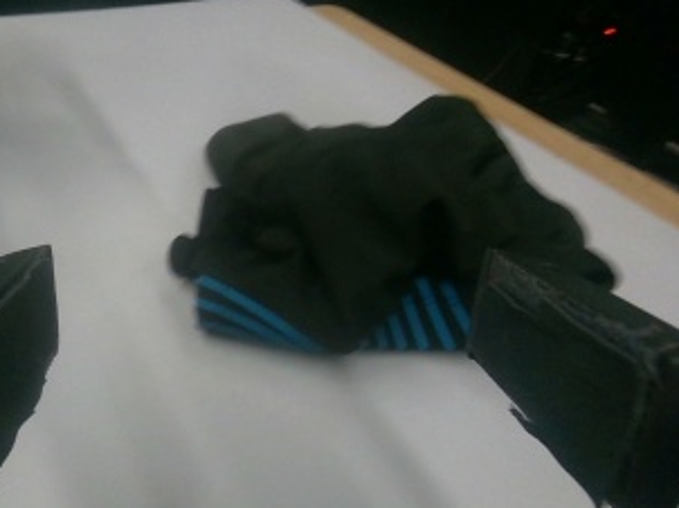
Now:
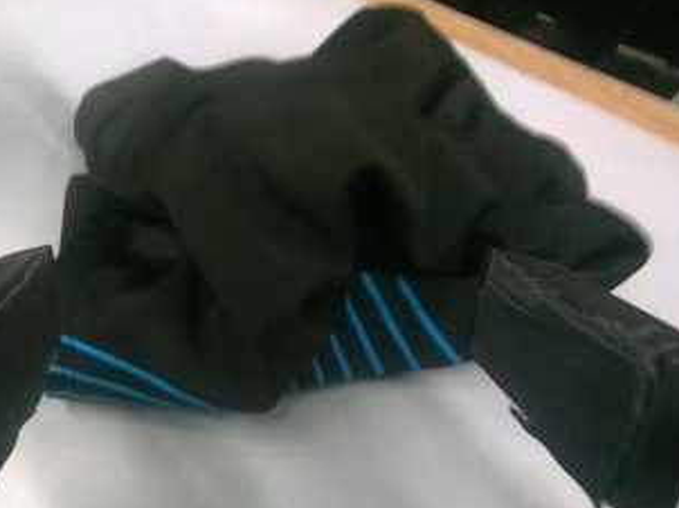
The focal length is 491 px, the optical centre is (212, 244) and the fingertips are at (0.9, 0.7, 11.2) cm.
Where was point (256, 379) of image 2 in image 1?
[350, 327]
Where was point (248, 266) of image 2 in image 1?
[349, 254]
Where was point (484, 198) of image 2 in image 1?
[508, 232]
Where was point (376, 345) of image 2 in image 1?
[425, 327]
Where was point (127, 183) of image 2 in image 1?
[268, 195]
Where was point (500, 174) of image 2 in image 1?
[523, 220]
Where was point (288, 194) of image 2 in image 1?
[381, 212]
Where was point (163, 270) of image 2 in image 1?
[284, 255]
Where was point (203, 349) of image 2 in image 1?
[313, 306]
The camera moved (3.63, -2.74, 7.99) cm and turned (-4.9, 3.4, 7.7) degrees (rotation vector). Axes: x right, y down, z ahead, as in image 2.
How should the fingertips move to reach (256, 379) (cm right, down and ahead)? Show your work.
Match in image 1: (350, 327)
Lens distortion: small
Without the rotation = (350, 327) rotated by (4.9, -3.4, -7.7) degrees = (325, 267)
Shift in y = 267 − 379 = -112 px
Pixels from centre = 267 − 244 = 23 px
Depth = (focal length × move down − pixels from centre × move ahead) ÷ shift = (491 × (-2.74) − 23 × 7.99) ÷ (-112) = (-1345.34 − 183.77) ÷ (-112) = -1529.11 ÷ (-112) = 13.7 cm
Right of the camera = (x − centre x) × depth ÷ focal length = (256 − 212) × 13.7 ÷ 491 = 1.2 cm
Down from the camera = (y − centre y) × depth ÷ focal length = (379 − 244) × 13.7 ÷ 491 = 3.8 cm
From the fingertips = (right, down, depth) − fingertips = (1.2, 3.8, 13.7) − (0.9, 0.7, 11.2) = (0.3, 3.1, 2.5) cm
If I closed now, would that point be between the fingertips? no
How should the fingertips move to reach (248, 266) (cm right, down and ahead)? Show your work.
Match in image 1: (349, 254)
Lens distortion: small
Without the rotation = (349, 254) rotated by (4.9, -3.4, -7.7) degrees = (316, 196)
Shift in y = 196 − 266 = -70 px
Pixels from centre = 196 − 244 = -48 px
Depth = (focal length × move down − pixels from centre × move ahead) ÷ shift = (491 × (-2.74) − (-48) × 7.99) ÷ (-70) = (-1345.34 − (-383.52)) ÷ (-70) = -961.82 ÷ (-70) = 13.7 cm
Right of the camera = (x − centre x) × depth ÷ focal length = (248 − 212) × 13.7 ÷ 491 = 1.0 cm
Down from the camera = (y − centre y) × depth ÷ focal length = (266 − 244) × 13.7 ÷ 491 = 0.6 cm
From the fingertips = (right, down, depth) − fingertips = (1.0, 0.6, 13.7) − (0.9, 0.7, 11.2) = (0.1, -0.1, 2.5) cm
If I closed now, would that point be between the fingertips? no
